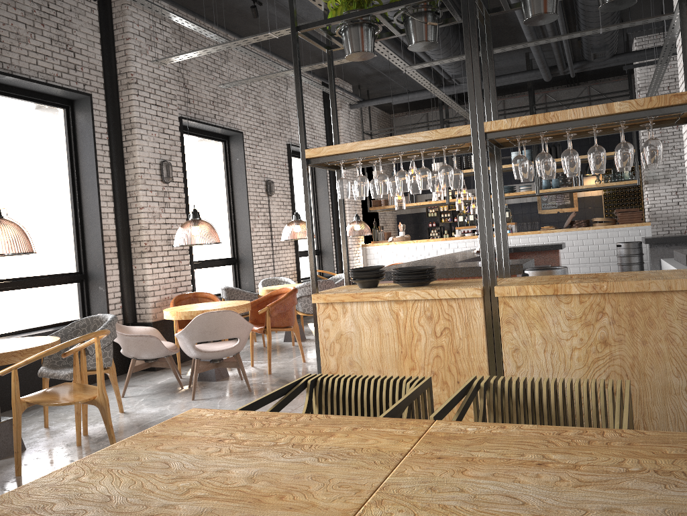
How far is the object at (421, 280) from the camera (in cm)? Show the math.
Endpoints: (392, 280), (435, 280)
Actual span ≈ 29.5 cm
Span in pixels = 435 − 392 = 43 px
Focal length ≈ 590 px
Distance = focal length × actual span / span in pixels = 590 × 29.5 / 43 = 404.8 cm
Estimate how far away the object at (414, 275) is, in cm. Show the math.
Endpoints: (392, 275), (436, 275)
Actual span ≈ 30.2 cm
Span in pixels = 436 − 392 = 44 px
Distance = focal length × actual span / span in pixels = 590 × 30.2 / 44 = 405.0 cm
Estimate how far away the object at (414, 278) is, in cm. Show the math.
Endpoints: (392, 278), (436, 278)
Actual span ≈ 30.1 cm
Span in pixels = 436 − 392 = 44 px
Distance = focal length × actual span / span in pixels = 590 × 30.1 / 44 = 403.6 cm
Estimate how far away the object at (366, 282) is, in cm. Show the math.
Endpoints: (353, 281), (383, 278)
Actual span ≈ 21.3 cm
Span in pixels = √((383 − 353)² + (281 − 278)²) = 30 px
Distance = focal length × actual span / span in pixels = 590 × 21.3 / 30 = 418.9 cm
